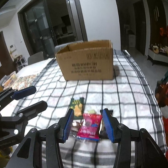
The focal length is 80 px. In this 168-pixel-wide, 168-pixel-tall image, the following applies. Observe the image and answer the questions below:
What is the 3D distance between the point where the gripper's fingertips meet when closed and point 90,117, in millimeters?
103

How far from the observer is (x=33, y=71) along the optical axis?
2.271 ft

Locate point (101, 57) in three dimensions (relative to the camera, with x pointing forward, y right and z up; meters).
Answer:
(0.273, 0.063, 0.097)

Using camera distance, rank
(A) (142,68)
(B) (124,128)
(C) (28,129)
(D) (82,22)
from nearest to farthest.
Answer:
(B) (124,128) < (C) (28,129) < (D) (82,22) < (A) (142,68)

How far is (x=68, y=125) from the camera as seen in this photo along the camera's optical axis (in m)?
0.082

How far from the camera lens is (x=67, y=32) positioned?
3247 millimetres

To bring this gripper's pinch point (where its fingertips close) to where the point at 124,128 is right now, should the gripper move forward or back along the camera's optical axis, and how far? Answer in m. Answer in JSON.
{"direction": "back", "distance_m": 0.062}

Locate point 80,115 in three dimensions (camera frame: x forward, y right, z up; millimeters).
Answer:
(236, -11, -99)

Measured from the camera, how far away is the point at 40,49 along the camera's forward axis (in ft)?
5.544

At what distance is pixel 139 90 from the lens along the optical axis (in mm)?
263

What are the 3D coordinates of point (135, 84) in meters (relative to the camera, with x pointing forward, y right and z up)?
(0.291, 0.220, 0.002)

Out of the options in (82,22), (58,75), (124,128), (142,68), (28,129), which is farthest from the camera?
(142,68)

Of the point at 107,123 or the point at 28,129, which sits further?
the point at 28,129

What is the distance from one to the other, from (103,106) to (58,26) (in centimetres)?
420.4

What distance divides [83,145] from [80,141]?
1.3cm

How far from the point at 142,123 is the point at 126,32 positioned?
3.698 meters

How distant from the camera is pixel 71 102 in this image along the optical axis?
0.282m

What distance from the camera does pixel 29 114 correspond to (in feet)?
0.288

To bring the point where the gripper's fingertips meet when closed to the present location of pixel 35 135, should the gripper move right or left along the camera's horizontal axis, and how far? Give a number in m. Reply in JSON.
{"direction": "left", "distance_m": 0.057}

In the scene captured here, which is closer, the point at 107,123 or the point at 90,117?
the point at 107,123

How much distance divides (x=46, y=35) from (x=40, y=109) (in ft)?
6.257

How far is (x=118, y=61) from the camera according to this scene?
0.462 m

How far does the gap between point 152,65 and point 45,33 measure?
2769 millimetres

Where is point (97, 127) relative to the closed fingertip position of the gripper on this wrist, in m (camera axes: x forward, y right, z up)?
(0.060, 0.027, -0.071)

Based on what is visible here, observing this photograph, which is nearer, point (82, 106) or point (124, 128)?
point (124, 128)

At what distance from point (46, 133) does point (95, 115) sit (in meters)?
0.175

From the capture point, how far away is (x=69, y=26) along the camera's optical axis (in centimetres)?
302.5
